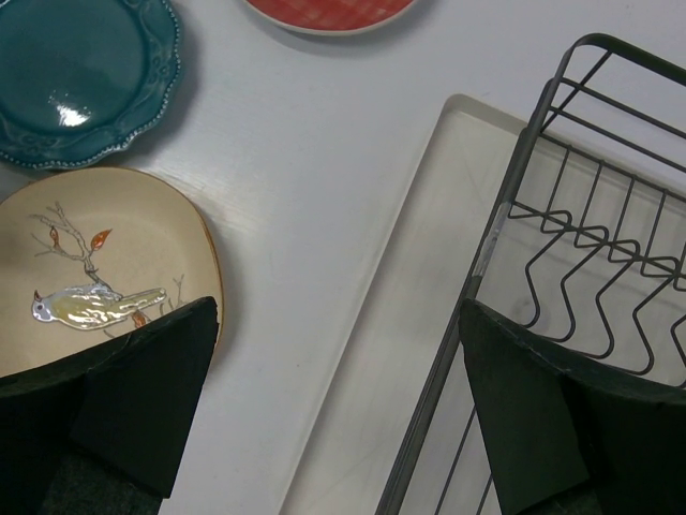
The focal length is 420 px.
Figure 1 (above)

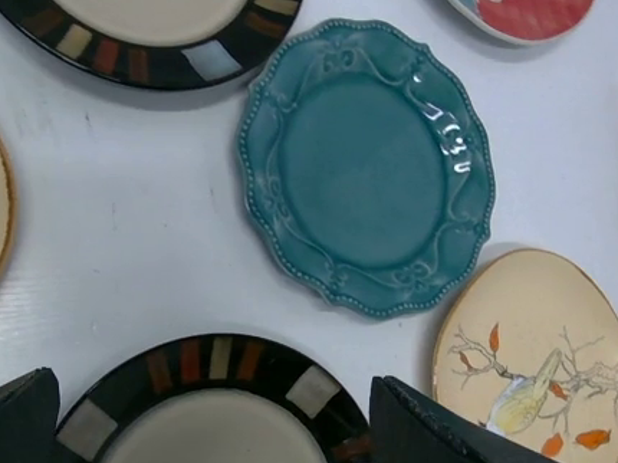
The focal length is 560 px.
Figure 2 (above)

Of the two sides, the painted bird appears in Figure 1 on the left.
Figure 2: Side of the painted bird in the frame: right.
